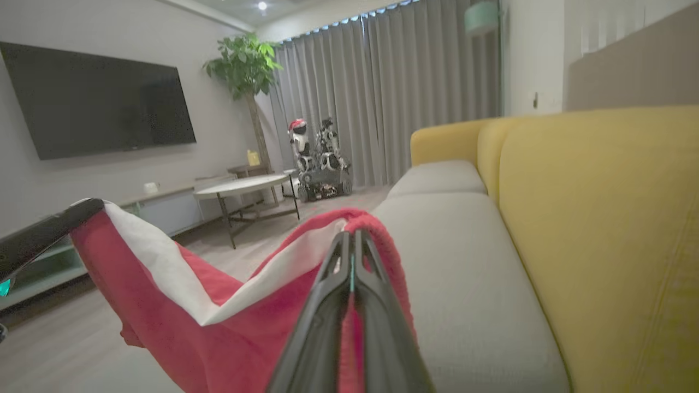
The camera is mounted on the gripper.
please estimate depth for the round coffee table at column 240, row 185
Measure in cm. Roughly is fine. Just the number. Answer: 213
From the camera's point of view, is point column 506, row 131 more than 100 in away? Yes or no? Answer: no
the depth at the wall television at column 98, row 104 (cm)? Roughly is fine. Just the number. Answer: 193
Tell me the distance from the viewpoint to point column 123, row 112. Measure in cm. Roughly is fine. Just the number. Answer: 208
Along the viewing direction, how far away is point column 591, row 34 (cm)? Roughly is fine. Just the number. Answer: 114
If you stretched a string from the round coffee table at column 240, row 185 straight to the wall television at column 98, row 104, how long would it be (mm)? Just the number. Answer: 1189
